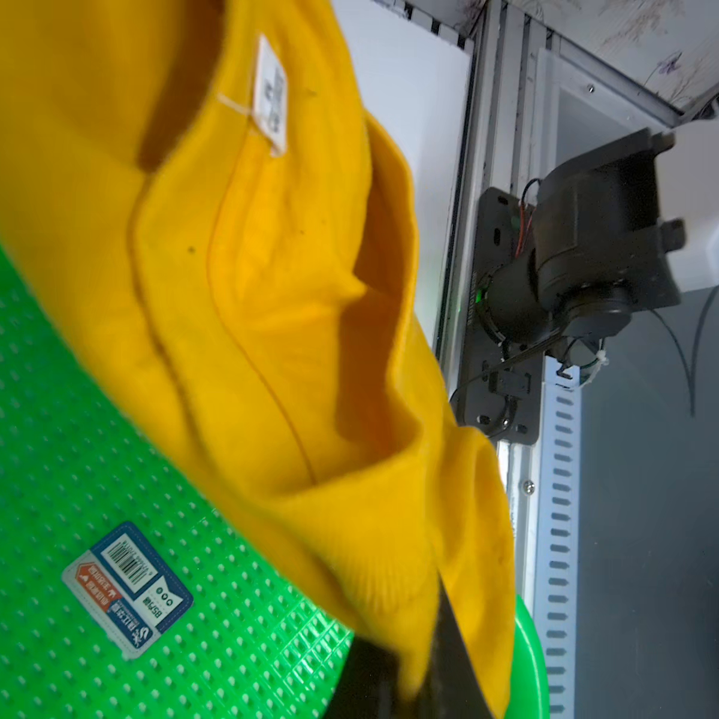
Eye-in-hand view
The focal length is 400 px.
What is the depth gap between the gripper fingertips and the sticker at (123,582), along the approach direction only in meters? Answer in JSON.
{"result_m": 0.071}
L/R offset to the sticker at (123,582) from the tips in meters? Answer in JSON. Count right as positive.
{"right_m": -0.145}
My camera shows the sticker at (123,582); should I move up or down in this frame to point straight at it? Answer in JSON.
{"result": "down"}
